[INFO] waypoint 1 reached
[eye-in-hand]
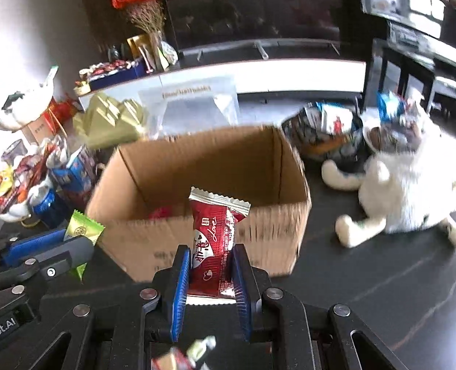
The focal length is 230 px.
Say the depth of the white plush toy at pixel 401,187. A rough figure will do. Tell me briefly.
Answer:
About 267 mm from the camera.
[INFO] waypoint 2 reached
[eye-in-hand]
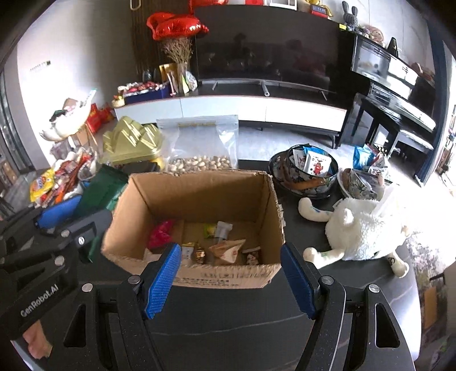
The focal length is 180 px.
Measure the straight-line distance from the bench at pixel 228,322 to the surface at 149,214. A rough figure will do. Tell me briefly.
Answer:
approx 262 mm
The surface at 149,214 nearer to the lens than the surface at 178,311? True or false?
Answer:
false
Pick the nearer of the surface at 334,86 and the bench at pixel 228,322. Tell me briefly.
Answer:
Should be the bench at pixel 228,322.
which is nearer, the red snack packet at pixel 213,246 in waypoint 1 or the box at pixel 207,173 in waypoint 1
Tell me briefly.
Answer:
Looks like the red snack packet.
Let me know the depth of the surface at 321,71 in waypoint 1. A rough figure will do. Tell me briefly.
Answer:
Estimated at 1165 mm.
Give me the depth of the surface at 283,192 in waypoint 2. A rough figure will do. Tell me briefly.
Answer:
Around 447 mm.
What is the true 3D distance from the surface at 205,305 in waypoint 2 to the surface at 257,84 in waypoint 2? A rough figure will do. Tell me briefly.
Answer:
1589 mm
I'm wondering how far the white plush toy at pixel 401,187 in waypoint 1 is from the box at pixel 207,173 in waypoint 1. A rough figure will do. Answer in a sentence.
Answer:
I get 304 mm.
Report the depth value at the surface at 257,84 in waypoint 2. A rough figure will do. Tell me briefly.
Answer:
1303 mm from the camera.
